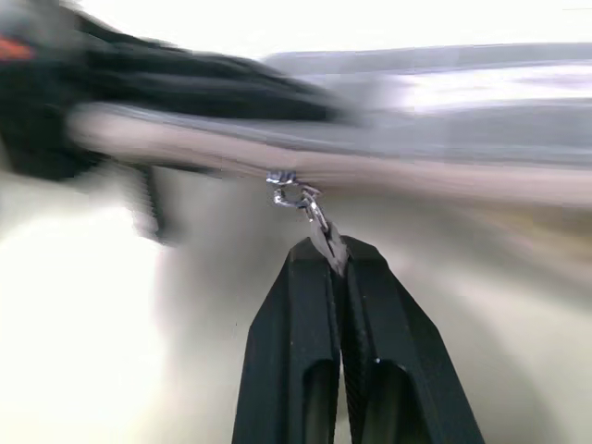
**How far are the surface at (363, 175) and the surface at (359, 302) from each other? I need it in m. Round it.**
0.03 m

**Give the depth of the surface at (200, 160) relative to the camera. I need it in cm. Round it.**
9 cm

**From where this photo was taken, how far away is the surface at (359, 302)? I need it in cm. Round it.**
7 cm

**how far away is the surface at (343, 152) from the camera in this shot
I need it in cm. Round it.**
8 cm

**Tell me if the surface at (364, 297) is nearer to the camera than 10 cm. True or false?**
True

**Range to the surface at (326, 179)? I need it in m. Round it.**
0.08 m

